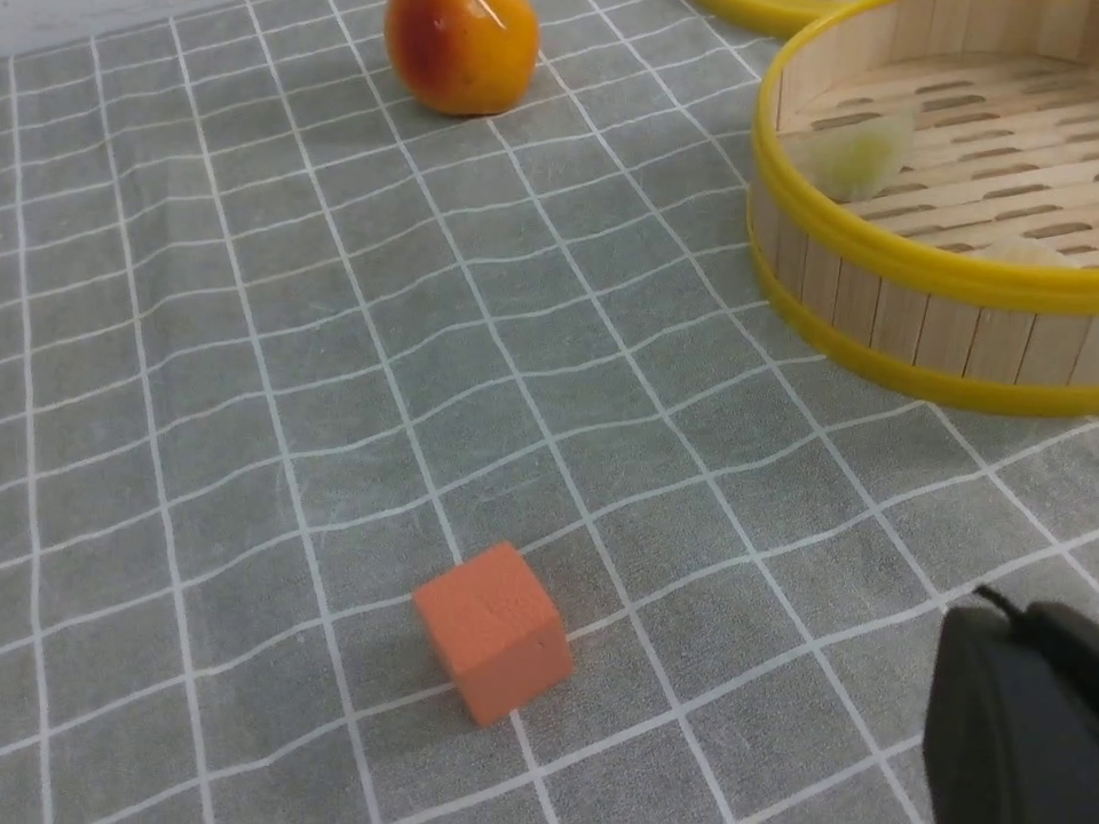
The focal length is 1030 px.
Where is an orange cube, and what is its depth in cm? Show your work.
Position in the image: (490, 616)
Edges: (457, 565), (534, 697)
Apparent size = √((534 − 457)² + (697 − 565)²) = 153 px
Real size ≈ 4.9 cm
Depth = focal length × real size ÷ apparent size = 1030 × 4.9 ÷ 153 = 33.0 cm
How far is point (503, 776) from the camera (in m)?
0.316
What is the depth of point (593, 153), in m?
0.540
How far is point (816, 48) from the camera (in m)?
0.492
